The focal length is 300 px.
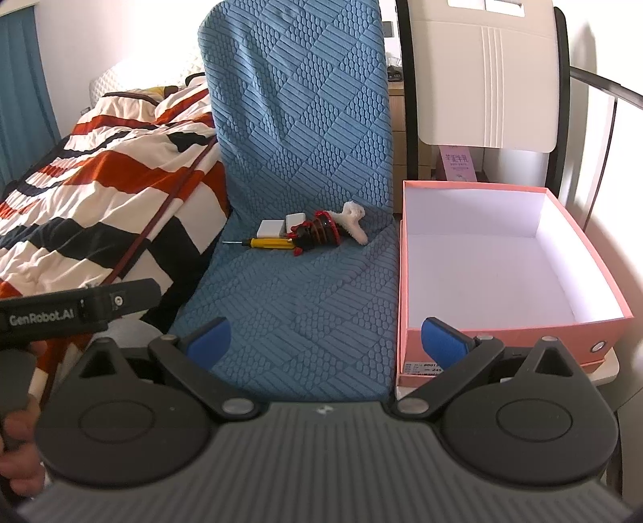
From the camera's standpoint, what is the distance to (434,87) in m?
0.44

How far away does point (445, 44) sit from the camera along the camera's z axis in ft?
1.28

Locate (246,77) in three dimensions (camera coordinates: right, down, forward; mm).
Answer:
(-156, -342, 490)

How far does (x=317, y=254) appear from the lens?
564 mm

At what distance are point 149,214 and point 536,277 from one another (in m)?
0.71

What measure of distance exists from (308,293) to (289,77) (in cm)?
39.4

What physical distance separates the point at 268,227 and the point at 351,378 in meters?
0.38

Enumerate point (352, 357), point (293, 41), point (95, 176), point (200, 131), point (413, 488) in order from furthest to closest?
1. point (200, 131)
2. point (95, 176)
3. point (293, 41)
4. point (352, 357)
5. point (413, 488)

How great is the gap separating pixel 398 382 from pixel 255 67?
1.870 feet

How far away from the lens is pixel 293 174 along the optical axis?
0.58 metres

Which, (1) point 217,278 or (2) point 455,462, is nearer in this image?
(2) point 455,462

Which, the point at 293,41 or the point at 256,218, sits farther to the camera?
the point at 256,218

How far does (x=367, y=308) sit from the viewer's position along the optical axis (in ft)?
1.45

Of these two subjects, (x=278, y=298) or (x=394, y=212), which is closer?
(x=278, y=298)

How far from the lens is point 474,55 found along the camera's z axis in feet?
1.27

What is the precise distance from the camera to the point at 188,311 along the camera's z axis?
1.557ft

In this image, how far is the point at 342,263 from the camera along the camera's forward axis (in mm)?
533

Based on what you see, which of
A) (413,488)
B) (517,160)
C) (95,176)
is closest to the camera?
(413,488)

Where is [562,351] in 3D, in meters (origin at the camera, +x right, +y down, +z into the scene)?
(0.072, 0.030, 0.066)

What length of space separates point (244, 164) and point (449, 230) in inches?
17.31

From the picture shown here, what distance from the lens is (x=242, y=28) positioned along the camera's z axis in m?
0.43

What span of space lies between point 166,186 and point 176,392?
0.56 meters

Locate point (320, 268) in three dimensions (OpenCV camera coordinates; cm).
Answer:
(-1.1, 2.8, 53.1)
